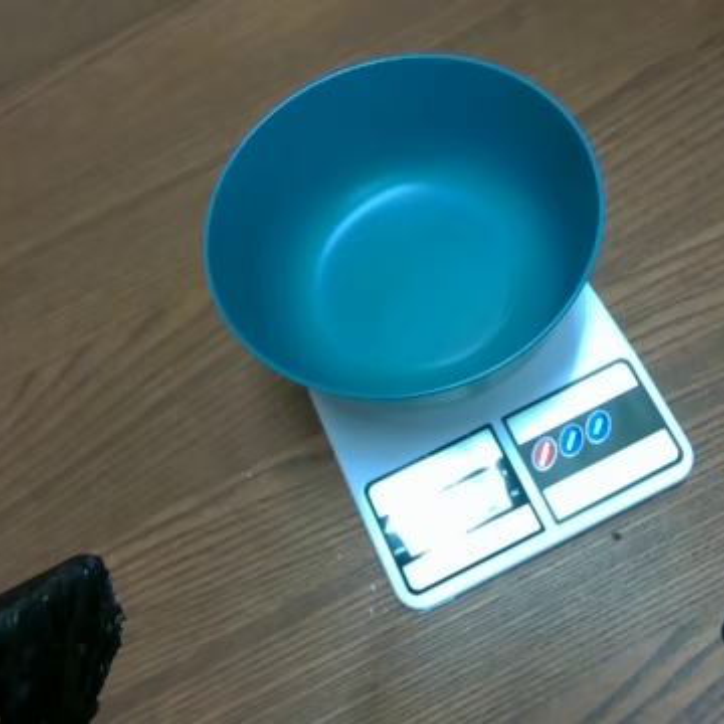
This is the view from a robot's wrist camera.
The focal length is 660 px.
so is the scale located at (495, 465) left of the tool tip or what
no

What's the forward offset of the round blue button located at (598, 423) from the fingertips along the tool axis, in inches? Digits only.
7.7

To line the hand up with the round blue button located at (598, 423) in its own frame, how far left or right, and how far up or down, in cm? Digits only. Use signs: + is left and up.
(-7.7, -9.0)

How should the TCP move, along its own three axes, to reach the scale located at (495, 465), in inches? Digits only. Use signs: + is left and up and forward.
(-1.1, -4.2, 7.3)

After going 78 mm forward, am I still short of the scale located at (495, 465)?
yes

